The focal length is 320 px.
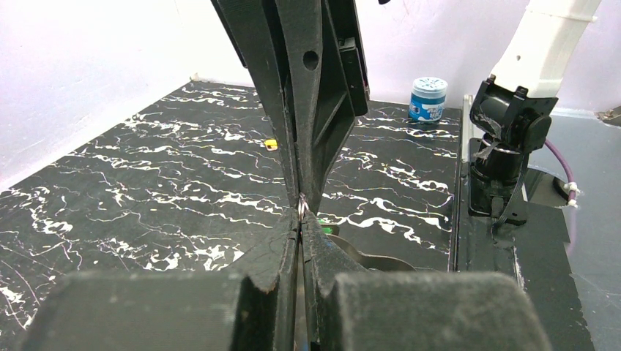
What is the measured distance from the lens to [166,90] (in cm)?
83.3

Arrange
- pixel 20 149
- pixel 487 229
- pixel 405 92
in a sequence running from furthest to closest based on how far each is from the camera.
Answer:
1. pixel 405 92
2. pixel 20 149
3. pixel 487 229

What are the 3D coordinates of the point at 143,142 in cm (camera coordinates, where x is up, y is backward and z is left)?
(7.2, -63.5, 32.4)

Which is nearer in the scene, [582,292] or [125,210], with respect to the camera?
[582,292]

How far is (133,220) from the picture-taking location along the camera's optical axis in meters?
0.458

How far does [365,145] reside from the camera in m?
0.584

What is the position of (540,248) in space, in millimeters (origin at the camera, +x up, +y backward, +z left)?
(-84, -378, -286)

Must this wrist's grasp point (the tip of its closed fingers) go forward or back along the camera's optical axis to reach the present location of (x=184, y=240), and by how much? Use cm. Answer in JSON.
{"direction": "forward", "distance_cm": 27.2}

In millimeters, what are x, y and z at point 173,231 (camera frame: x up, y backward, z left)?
(-73, -436, 182)

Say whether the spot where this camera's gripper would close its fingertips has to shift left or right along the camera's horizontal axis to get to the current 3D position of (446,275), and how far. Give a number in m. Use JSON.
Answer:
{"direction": "right", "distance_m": 0.017}

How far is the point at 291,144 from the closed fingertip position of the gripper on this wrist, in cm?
3.8

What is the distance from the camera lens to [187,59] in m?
0.885

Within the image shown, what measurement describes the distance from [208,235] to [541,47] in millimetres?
459

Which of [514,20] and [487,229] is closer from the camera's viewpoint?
[487,229]

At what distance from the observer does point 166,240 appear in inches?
16.67

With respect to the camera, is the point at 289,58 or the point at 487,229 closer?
the point at 289,58

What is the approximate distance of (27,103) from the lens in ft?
1.816

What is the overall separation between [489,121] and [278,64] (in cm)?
36.2

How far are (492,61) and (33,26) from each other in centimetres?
85.5

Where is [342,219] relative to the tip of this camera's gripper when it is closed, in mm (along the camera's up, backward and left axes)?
(-38, -288, -54)

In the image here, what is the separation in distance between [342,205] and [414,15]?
0.445 metres

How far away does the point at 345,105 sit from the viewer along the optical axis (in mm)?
198

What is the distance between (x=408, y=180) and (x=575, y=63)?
1.409 ft

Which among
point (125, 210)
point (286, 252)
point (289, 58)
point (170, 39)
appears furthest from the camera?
point (170, 39)

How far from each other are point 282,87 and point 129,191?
450 millimetres

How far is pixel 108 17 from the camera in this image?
0.655 m

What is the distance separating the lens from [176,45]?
0.836 metres
